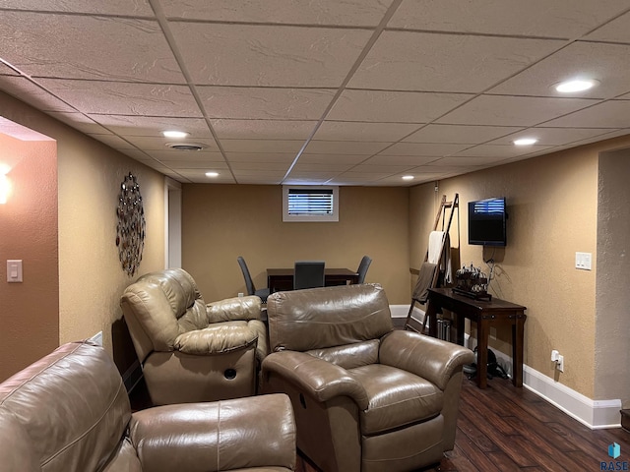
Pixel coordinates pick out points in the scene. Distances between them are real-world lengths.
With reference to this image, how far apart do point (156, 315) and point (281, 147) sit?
1.53m

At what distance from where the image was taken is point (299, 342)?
2.90 m

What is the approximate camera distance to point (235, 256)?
6.45 metres

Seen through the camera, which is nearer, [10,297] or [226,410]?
[226,410]

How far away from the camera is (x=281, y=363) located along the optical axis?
8.43 ft

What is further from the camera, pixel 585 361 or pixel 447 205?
pixel 447 205

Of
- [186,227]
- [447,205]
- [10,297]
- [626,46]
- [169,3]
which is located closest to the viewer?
[169,3]

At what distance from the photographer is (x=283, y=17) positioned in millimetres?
1168

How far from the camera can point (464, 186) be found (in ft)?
16.3

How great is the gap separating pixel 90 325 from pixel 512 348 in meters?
3.57

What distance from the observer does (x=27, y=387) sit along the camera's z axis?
1.33 m

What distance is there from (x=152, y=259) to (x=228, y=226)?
195 cm

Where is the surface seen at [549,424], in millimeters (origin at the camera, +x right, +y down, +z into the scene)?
(1718, 1379, 3041)

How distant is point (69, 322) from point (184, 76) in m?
1.77

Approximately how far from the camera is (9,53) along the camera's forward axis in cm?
142

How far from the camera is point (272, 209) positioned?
21.4 ft

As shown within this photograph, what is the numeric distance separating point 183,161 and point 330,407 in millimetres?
2727

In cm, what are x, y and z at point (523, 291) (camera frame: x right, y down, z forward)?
(193, 52, 385)

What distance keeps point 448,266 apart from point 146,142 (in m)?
3.66

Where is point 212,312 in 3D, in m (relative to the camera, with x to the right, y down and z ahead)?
(-1.07, 0.79, 4.31)

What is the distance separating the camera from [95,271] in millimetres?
2959

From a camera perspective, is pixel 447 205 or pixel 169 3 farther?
pixel 447 205

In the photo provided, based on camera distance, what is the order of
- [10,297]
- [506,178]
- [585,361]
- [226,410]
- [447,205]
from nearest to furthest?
[226,410], [10,297], [585,361], [506,178], [447,205]
